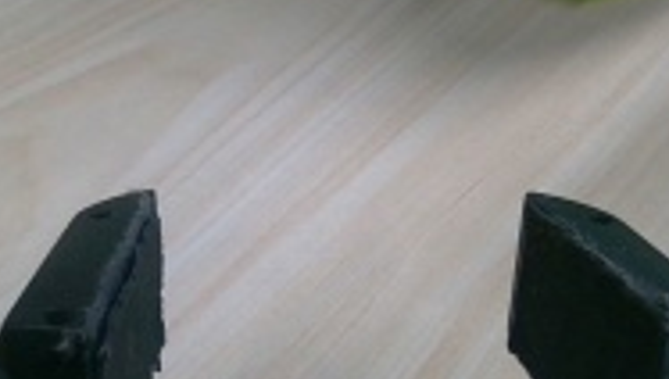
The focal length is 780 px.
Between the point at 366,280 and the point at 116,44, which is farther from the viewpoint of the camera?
the point at 116,44

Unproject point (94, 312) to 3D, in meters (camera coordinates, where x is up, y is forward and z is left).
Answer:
(-0.012, 0.074, 0.024)

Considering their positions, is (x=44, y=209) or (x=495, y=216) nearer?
(x=44, y=209)

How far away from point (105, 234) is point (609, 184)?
0.17 m

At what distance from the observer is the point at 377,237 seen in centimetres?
19.8

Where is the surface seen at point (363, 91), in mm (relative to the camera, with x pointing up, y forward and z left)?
(28, 228, -8)

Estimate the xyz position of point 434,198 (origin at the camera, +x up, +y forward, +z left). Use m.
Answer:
(-0.003, 0.210, -0.026)

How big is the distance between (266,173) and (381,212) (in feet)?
0.10

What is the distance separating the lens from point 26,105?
0.648 ft

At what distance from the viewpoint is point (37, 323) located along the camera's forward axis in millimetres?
71

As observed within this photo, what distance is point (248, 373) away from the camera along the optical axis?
0.17 m

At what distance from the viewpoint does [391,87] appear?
0.23 meters

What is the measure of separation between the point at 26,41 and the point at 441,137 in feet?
0.39

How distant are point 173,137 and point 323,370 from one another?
0.07 meters

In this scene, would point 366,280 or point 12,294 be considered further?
point 366,280

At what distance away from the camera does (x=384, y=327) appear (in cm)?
18.4

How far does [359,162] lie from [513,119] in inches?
2.09

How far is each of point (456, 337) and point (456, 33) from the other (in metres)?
0.11

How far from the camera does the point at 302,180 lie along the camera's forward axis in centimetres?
20.4

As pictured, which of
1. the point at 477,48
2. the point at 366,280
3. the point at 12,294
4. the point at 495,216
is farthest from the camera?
the point at 477,48

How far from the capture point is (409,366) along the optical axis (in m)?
0.18

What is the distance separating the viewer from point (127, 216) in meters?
0.10

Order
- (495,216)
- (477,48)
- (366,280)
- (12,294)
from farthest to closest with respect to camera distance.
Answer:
(477,48), (495,216), (366,280), (12,294)
